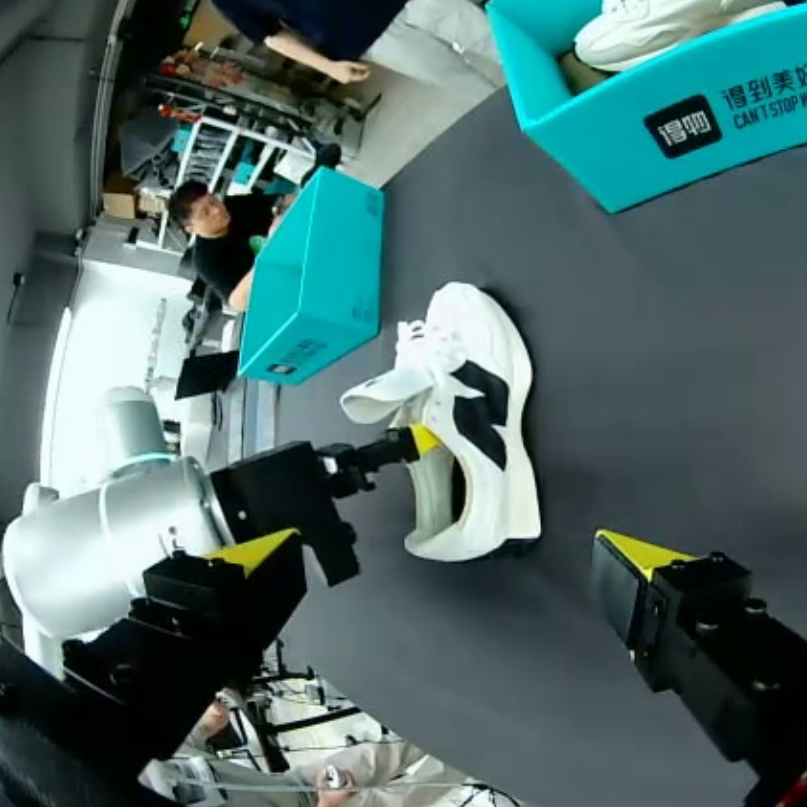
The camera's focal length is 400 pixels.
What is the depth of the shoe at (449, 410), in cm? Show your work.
True span ≈ 23.7 cm
Edges: (410, 324), (508, 541)
Span in pixels = √((508 - 410)² + (541 - 324)²) = 238 px
Distance = focal length × true span / span in pixels = 400 × 23.7 / 238 = 39.8 cm
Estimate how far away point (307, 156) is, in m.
2.812
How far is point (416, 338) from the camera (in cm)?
40.6
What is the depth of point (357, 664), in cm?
56.7
